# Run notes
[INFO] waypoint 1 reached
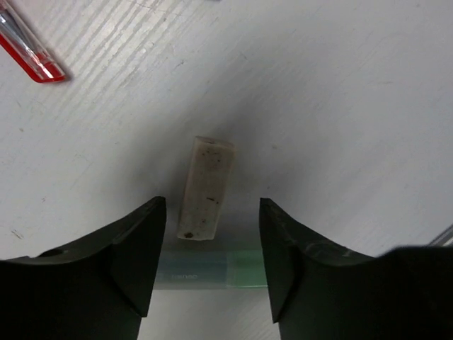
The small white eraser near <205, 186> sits 14 centimeters from the camera.
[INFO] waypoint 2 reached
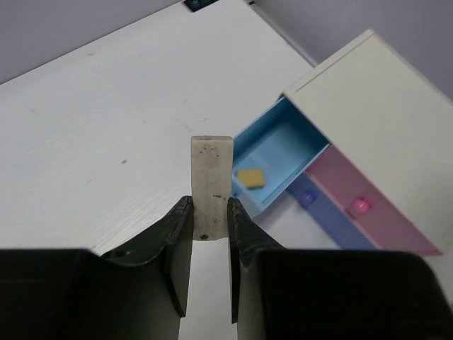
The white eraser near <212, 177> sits 14 centimeters from the camera.
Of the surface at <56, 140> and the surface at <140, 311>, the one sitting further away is the surface at <56, 140>.
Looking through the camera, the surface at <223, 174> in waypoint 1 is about 14 centimeters away.
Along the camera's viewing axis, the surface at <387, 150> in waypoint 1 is 16 centimeters out.
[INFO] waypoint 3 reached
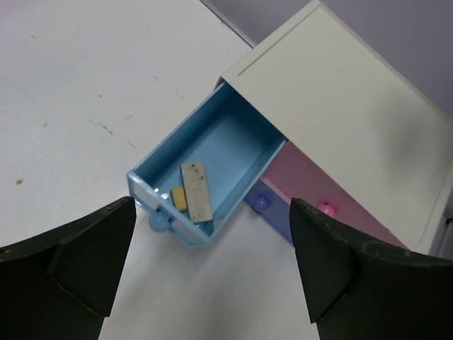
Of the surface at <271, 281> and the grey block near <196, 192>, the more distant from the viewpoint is the surface at <271, 281>.
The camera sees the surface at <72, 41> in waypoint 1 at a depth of 12 centimeters.
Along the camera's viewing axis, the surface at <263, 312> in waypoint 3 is 33 centimeters out.
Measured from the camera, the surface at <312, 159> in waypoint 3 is 23 centimeters away.
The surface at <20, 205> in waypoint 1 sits 14 centimeters from the camera.
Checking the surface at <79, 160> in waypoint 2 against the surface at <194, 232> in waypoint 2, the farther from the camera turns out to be the surface at <79, 160> in waypoint 2.
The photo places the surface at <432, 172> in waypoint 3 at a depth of 26 centimeters.
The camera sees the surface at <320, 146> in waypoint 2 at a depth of 37 centimeters.
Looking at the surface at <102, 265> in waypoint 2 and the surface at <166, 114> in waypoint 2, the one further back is the surface at <166, 114> in waypoint 2.
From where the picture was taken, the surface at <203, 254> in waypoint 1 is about 16 centimeters away.
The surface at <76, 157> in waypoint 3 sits 33 centimeters from the camera.
